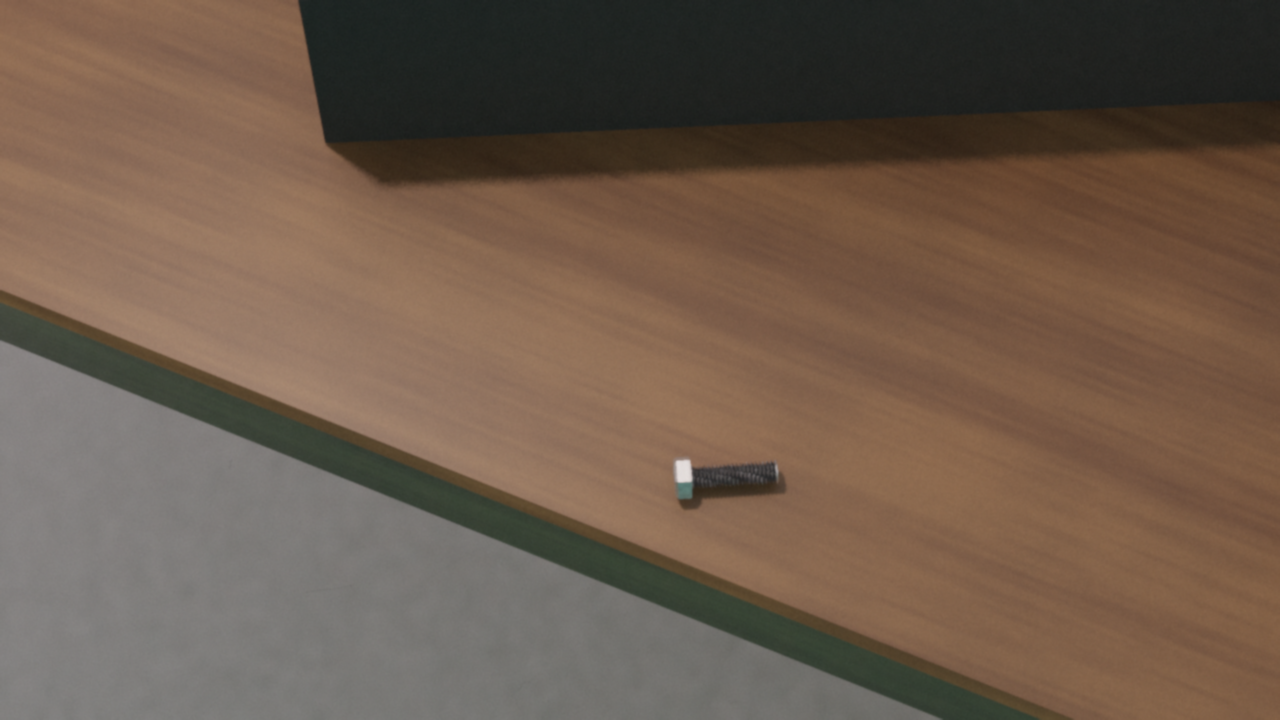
Query: How far into the scene is the bolt at (x=719, y=475), counting from the camera? I need it in mm. Digits only.
Result: 736
Query: what depth is the spot at (x=150, y=631) at
I need it in mm. Digits only.
Result: 1362
Query: The spot at (x=629, y=19) is how far from the camera? I need it in mm. Digits only.
Result: 722
Query: Taking depth into account, what's the distance between the bolt at (x=719, y=475) and the spot at (x=829, y=41)? I need it in mm. Digits only.
Result: 91
Query: What distance separates the spot at (x=150, y=631) from the spot at (x=109, y=363)? I need it in mm. Digits only.
Result: 609
Query: Next, the distance between the spot at (x=353, y=1) and the spot at (x=629, y=19). I need it in mm. Digits only.
Result: 55
Query: What distance is the spot at (x=1176, y=213) from the camera at? I need it in mm. Digits only.
Result: 764
Query: I'm wondering how far the spot at (x=1210, y=76) is from the spot at (x=1176, y=213). I need it in mm. Digits only.
Result: 29
